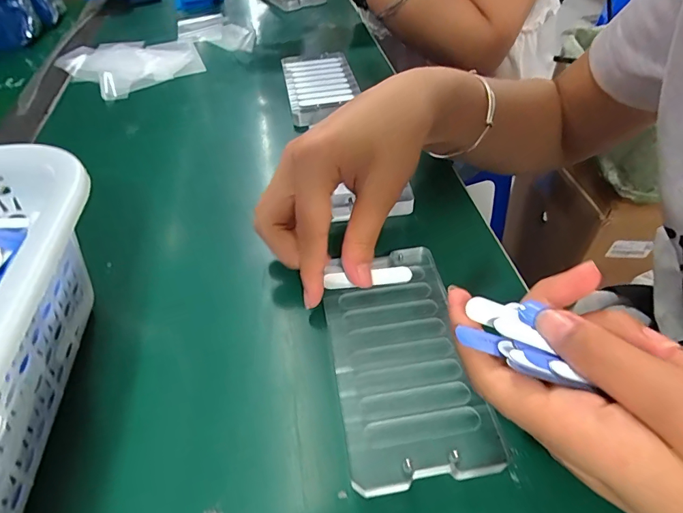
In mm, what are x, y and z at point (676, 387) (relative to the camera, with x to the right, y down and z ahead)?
(103, 41, 124)

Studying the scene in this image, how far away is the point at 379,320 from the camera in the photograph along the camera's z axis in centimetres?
21.4

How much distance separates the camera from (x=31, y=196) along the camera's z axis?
212 mm

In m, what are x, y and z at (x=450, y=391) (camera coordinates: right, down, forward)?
(0.051, 0.063, 0.187)

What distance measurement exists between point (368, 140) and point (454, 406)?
0.136 m

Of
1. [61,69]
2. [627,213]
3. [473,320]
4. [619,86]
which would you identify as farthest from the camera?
[627,213]

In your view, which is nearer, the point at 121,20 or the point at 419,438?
the point at 419,438

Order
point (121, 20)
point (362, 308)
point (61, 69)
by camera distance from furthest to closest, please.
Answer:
point (121, 20), point (61, 69), point (362, 308)

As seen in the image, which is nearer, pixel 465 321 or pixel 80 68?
pixel 465 321

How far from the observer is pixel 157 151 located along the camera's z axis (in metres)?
0.369

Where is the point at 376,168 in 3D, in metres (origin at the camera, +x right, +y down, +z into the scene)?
(0.019, -0.046, 0.212)

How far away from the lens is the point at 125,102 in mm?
405

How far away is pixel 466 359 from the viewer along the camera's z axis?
0.548 feet

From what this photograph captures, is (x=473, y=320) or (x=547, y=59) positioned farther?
(x=547, y=59)

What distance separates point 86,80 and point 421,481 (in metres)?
0.498

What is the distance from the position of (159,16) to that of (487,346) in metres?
0.642

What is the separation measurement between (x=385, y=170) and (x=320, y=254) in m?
0.057

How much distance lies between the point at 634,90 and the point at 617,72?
0.017 m

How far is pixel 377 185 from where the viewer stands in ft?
0.708

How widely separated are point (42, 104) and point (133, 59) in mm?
116

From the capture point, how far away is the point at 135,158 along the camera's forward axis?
35.7 cm

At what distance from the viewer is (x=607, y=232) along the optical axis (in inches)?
27.36

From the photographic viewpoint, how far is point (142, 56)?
47.1 cm
